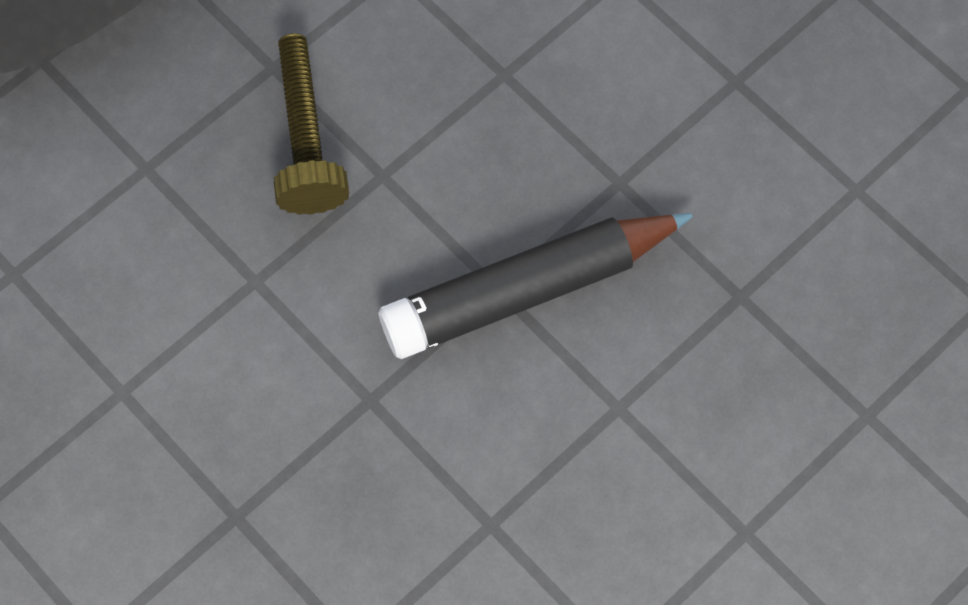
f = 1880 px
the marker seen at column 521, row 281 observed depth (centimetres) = 47.6
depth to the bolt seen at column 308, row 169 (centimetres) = 48.2
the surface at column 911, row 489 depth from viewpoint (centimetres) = 47.1
